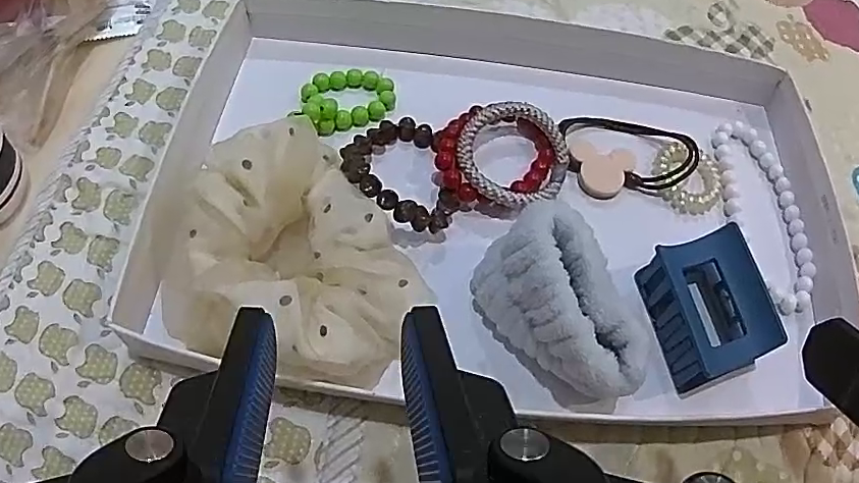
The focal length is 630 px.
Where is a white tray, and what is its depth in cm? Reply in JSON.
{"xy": [777, 117], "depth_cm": 31.4}
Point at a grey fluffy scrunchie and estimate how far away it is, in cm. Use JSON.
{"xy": [566, 308], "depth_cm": 21.5}
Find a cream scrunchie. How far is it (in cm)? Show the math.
Pixel: (285, 257)
Endpoints: (181, 214), (425, 283)
Span in pixels = sqrt((425 - 181)^2 + (283 - 214)^2) = 254 px
Actual span ≈ 10.6 cm
Depth = focal length * actual span / span in pixels = 630 * 10.6 / 254 = 26.3 cm
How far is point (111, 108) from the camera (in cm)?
34.4
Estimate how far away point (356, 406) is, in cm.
24.3
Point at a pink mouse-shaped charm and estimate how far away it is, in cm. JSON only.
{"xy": [606, 170], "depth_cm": 29.7}
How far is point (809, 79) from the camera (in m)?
0.345
